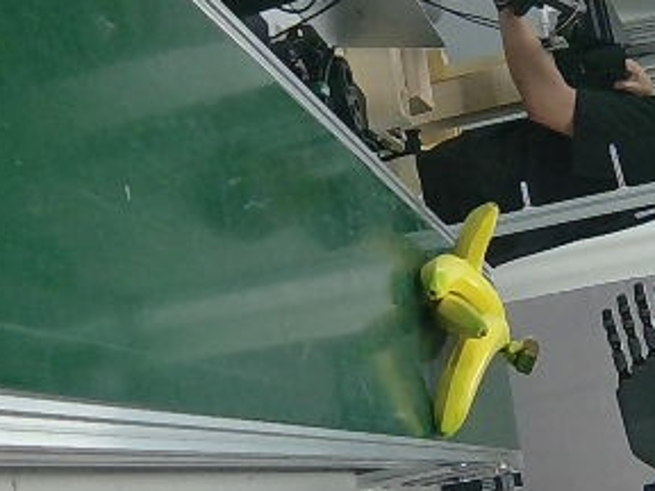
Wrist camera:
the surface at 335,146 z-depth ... 892 mm
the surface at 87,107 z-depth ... 497 mm
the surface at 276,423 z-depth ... 638 mm
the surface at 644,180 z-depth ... 1938 mm
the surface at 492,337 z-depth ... 1213 mm
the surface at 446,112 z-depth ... 2393 mm
